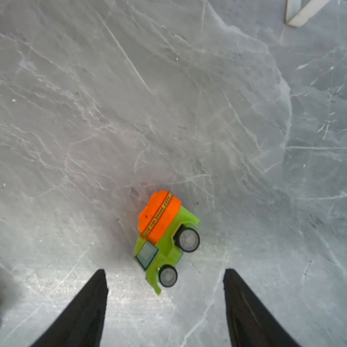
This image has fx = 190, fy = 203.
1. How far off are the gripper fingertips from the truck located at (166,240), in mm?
around 25 mm
